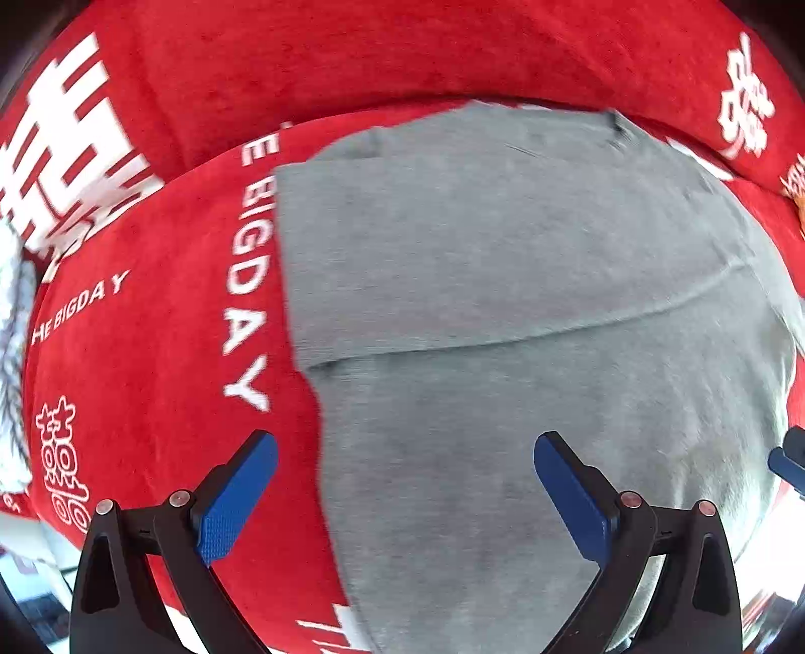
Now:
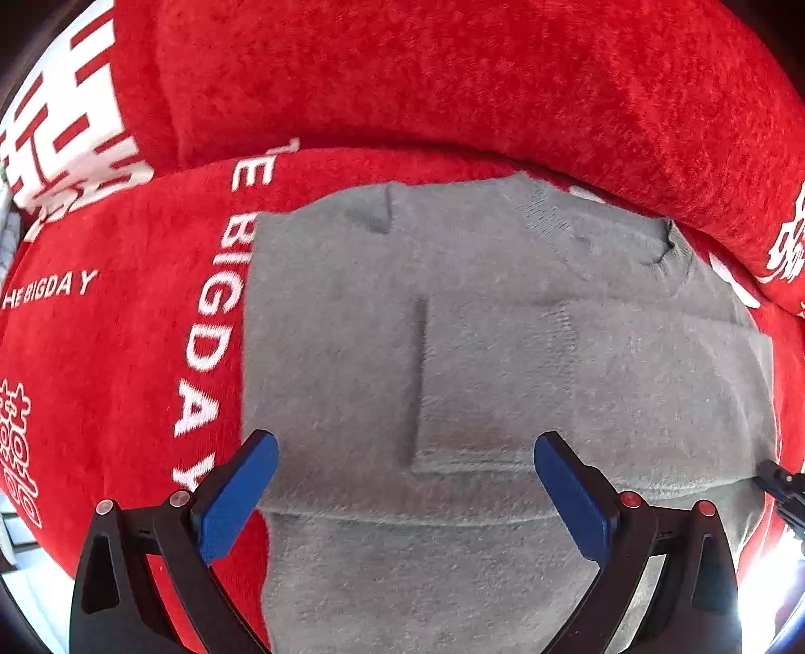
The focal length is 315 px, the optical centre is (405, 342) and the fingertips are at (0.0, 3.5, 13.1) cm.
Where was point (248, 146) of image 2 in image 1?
[249, 135]
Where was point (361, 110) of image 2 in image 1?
[340, 83]
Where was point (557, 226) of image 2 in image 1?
[512, 130]
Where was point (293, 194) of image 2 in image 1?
[299, 154]
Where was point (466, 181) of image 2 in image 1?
[432, 115]
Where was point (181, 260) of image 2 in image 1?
[210, 230]
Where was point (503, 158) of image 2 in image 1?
[459, 96]
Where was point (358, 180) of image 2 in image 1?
[349, 131]
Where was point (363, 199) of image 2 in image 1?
[356, 141]
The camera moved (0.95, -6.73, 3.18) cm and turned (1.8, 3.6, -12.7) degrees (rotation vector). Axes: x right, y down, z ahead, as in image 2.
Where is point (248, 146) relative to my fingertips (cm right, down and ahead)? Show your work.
Same point in image 1: (249, 135)
Lens distortion: too large to triangulate
Depth ≈ 20.4 cm
Right of the camera ≈ -13.3 cm
Down from the camera ≈ -16.6 cm
Offset = (right, down, depth) - fingertips = (-13.3, -16.6, 20.4) - (0.0, 3.5, 13.1) = (-13.3, -20.1, 7.3) cm
Between the fingers? no
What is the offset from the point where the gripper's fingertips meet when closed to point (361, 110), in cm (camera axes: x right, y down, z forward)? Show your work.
Same point in image 1: (340, 83)
Lens distortion: too large to triangulate
Depth ≈ 16.7 cm
Right of the camera ≈ -3.0 cm
Down from the camera ≈ -15.5 cm
Offset = (right, down, depth) - fingertips = (-3.0, -15.5, 16.7) - (0.0, 3.5, 13.1) = (-3.0, -19.0, 3.6) cm
Between the fingers? no
